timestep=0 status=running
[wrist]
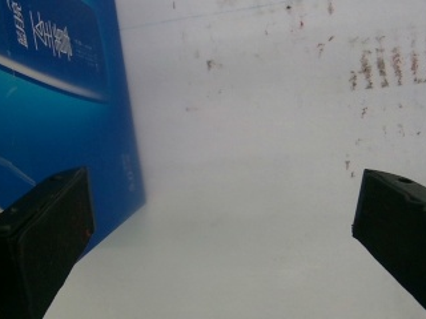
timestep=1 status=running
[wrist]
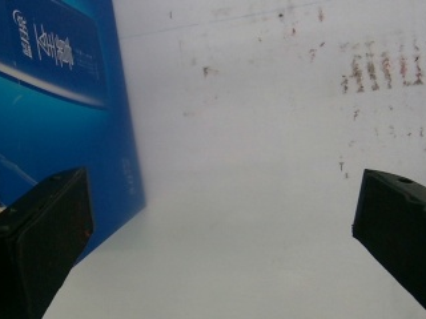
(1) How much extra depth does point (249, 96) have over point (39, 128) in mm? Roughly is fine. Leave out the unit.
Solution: 118
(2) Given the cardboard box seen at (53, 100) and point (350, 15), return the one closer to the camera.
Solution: cardboard box seen at (53, 100)
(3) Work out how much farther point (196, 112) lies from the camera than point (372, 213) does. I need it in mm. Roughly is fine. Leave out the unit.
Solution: 178
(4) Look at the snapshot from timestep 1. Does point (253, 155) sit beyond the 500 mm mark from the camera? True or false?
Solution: false
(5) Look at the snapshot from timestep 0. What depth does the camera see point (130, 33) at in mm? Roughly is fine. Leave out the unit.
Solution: 250
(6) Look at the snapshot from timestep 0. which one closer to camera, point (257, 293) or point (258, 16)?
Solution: point (258, 16)
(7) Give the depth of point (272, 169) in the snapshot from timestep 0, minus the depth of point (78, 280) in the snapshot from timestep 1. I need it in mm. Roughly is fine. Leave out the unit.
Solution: -40
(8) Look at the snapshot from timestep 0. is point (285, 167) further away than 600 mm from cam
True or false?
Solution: false
